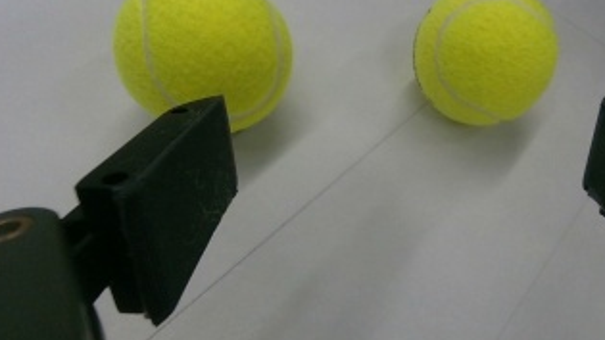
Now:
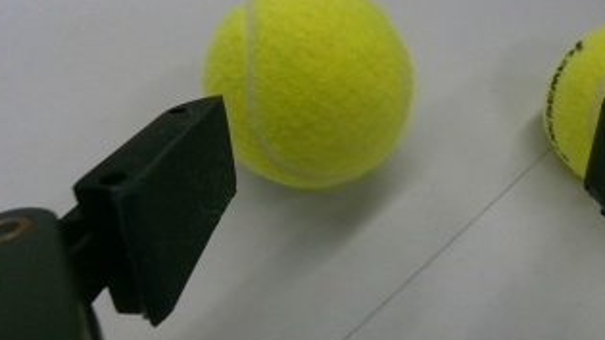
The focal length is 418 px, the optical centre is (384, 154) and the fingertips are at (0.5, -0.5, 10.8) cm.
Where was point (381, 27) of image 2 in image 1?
out of view
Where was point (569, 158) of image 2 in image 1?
[433, 100]
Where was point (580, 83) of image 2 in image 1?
[427, 36]
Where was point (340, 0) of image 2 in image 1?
out of view
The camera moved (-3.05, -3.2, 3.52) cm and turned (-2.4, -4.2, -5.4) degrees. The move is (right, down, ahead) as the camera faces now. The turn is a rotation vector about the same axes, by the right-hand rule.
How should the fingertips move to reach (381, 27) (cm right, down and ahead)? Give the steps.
Match in image 1: out of view, so can't triangulate
Depth by eye: about 11.8 cm
Right of the camera = (x - centre x) * depth / focal length = (381 - 384) * 11.8 / 418 = -0.1 cm
Down from the camera = (y - centre y) * depth / focal length = (27 - 154) * 11.8 / 418 = -3.6 cm
From the fingertips = (right, down, depth) - fingertips = (-0.1, -3.6, 11.8) - (0.5, -0.5, 10.8) = (-0.6, -3.1, 1.0) cm
Between the fingers? no
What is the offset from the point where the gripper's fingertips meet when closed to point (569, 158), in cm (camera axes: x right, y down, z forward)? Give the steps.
Match in image 1: (433, 100)
Lens distortion: small
Without the rotation = (433, 100) rotated by (2.4, 4.2, 5.4) degrees = (471, 88)
Parallax in x = 471 - 569 = -98 px
Pixels from centre = 471 - 384 = 87 px
Depth = (focal length * move right - pixels from centre * move ahead) / parallax = (418 * (-3.05) - 87 * 3.52) / (-98) = (-1274.9 - 306.24) / (-98) = -1581.14 / (-98) = 16.1 cm
Right of the camera = (x - centre x) * depth / focal length = (569 - 384) * 16.1 / 418 = 7.1 cm
Down from the camera = (y - centre y) * depth / focal length = (158 - 154) * 16.1 / 418 = 0.2 cm
From the fingertips = (right, down, depth) - fingertips = (7.1, 0.2, 16.1) - (0.5, -0.5, 10.8) = (6.6, 0.7, 5.3) cm
Between the fingers? no
